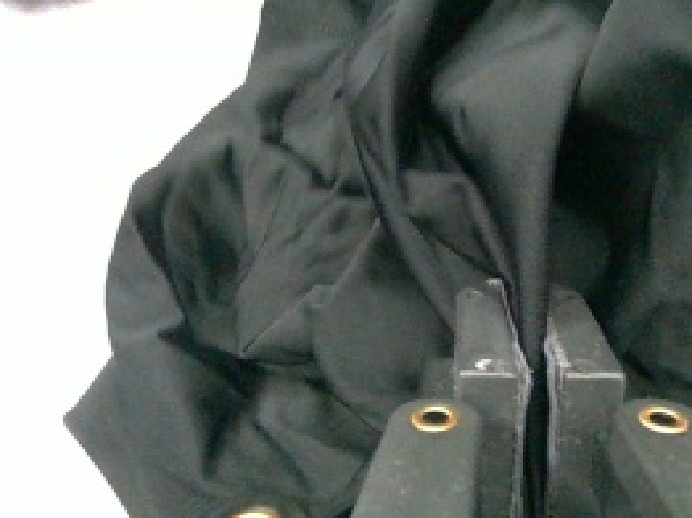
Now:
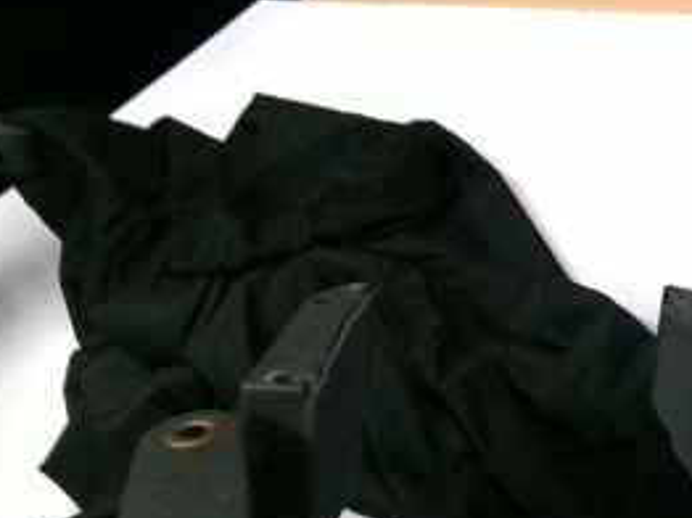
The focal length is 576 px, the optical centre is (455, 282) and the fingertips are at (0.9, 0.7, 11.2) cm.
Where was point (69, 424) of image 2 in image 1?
[110, 359]
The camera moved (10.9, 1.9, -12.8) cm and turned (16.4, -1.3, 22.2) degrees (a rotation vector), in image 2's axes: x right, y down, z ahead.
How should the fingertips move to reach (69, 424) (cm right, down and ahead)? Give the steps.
Same point in image 1: (110, 359)
Lens distortion: small
Corrected for the turn = (110, 359) rotated by (-16.4, 1.3, -22.2) degrees = (181, 674)
Parallax in y = 674 − 424 = 250 px
Pixels from centre = 674 − 282 = 392 px
Depth = (focal length × move down − pixels from centre × move ahead) ÷ parallax = (576 × 1.9 − 392 × (-12.8)) ÷ 250 = (1094.4 − (-5017.6)) ÷ 250 = 6112 ÷ 250 = 24.4 cm
Right of the camera ≈ -16.5 cm
Down from the camera ≈ 6.1 cm
From the fingertips = (right, down, depth) − fingertips = (-16.5, 6.1, 24.4) − (0.9, 0.7, 11.2) = (-17.4, 5.4, 13.2) cm
Between the fingers? no
